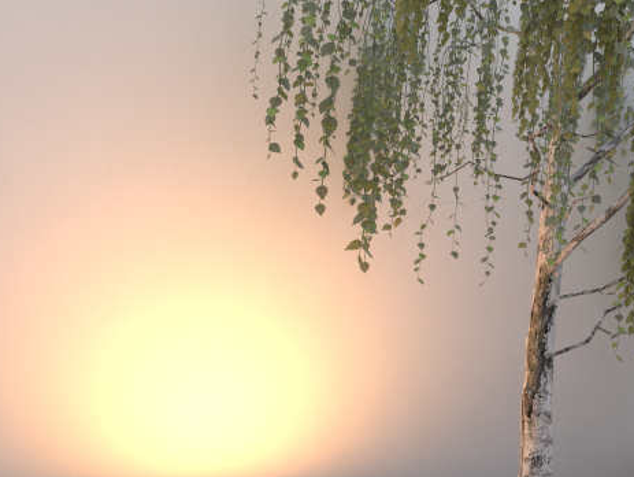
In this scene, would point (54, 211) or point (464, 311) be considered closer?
point (54, 211)

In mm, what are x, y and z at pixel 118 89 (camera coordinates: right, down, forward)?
(-538, -413, 3595)

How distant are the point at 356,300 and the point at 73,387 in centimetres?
84

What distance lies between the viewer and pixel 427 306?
153 inches

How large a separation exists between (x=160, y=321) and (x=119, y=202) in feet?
1.17

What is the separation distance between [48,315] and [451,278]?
1.20 m

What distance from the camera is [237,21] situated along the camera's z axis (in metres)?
3.70

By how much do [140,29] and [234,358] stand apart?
3.23 feet

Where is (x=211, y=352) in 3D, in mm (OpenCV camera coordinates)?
(-294, 341, 3654)

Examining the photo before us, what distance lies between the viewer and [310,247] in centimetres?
376

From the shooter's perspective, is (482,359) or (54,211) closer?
(54,211)

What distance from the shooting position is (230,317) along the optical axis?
3.67 m

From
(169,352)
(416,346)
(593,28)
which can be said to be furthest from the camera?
(416,346)

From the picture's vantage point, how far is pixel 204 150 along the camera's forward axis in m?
3.66

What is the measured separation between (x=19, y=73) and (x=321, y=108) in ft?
2.58

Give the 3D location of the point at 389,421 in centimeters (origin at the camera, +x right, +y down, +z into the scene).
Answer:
(23, 59, 382)

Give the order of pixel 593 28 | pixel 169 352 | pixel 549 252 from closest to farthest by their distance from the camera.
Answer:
pixel 593 28
pixel 549 252
pixel 169 352

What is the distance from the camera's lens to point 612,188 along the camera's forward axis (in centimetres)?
411

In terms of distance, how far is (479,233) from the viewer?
394 centimetres

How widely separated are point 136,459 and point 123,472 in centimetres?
5

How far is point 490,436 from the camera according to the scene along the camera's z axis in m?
3.94

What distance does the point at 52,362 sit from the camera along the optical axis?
3.52 metres

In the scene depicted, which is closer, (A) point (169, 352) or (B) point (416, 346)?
(A) point (169, 352)
